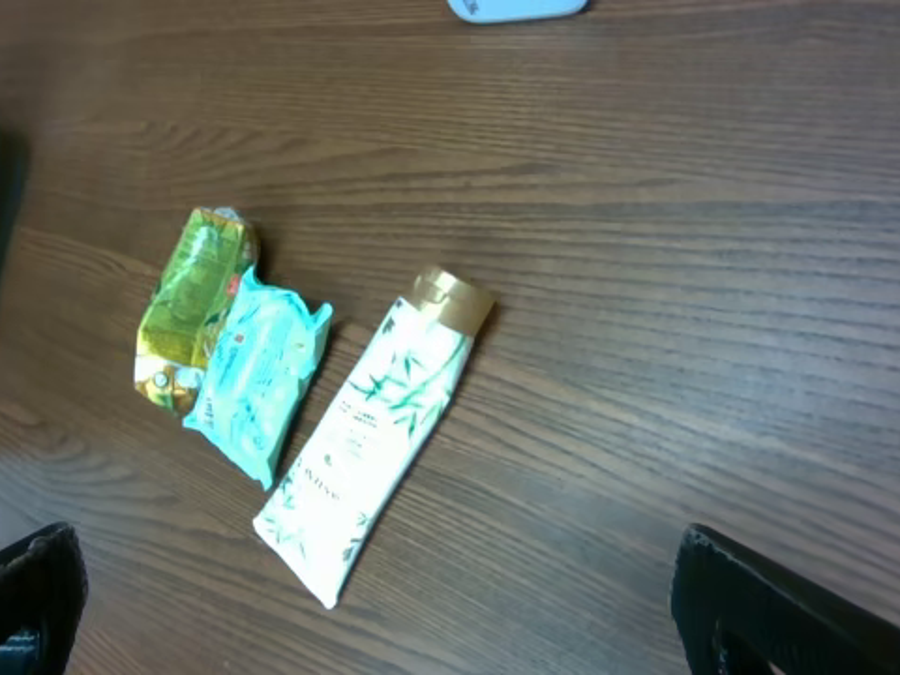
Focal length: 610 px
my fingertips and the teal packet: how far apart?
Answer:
31.8 cm.
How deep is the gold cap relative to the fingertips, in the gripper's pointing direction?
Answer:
23.7 cm.
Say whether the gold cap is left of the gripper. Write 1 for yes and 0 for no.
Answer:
0
